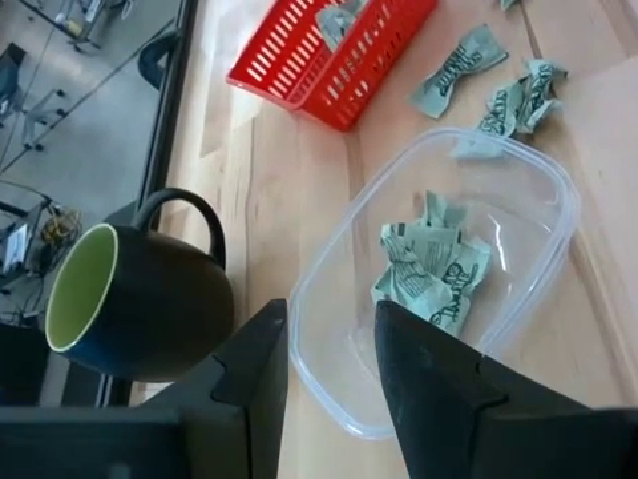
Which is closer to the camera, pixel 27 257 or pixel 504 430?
pixel 504 430

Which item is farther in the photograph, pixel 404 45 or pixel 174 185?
pixel 174 185

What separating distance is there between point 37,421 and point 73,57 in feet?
15.790

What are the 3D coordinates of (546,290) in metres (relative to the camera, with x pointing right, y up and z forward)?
(0.106, -0.024, 0.206)

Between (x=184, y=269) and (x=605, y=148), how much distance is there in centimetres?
24.5

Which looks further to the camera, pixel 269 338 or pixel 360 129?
pixel 360 129

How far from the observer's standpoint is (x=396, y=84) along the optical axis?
31.3 cm

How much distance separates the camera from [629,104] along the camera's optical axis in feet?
0.711

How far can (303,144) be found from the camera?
350 mm

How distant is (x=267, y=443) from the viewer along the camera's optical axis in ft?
0.243

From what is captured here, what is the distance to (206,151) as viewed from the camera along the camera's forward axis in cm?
43.5

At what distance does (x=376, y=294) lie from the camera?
0.818 ft

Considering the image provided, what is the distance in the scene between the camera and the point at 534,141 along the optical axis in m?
0.237

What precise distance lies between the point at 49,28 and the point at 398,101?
16.425 feet

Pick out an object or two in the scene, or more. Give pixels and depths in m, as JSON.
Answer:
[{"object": "red basket", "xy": [332, 60], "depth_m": 0.278}]

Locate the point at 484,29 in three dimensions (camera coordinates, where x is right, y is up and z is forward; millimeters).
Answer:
(99, 126, 266)

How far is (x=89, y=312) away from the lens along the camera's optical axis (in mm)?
284

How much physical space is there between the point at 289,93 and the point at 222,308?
198mm
